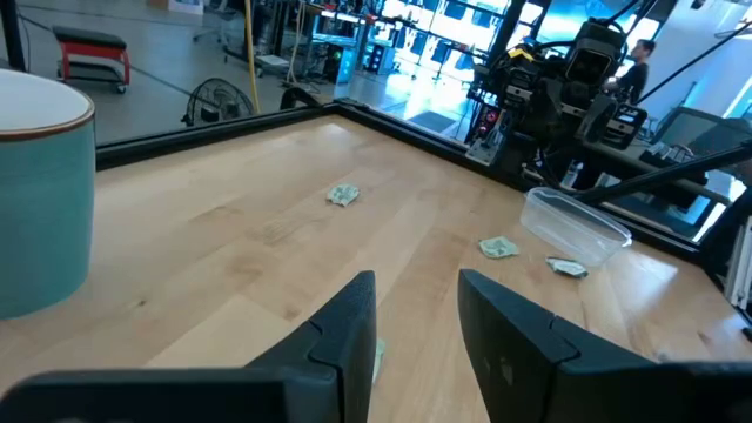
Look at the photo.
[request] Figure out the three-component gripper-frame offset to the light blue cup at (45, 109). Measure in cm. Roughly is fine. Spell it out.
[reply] nineteen centimetres to the left, four centimetres up, eleven centimetres forward
